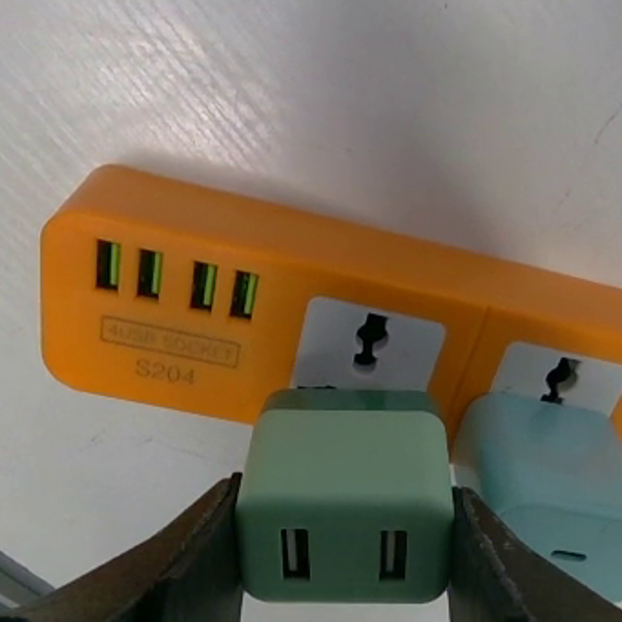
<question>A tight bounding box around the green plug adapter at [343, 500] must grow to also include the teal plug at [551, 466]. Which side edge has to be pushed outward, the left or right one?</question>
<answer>Right.</answer>
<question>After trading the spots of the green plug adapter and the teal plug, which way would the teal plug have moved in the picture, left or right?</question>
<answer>Left.</answer>
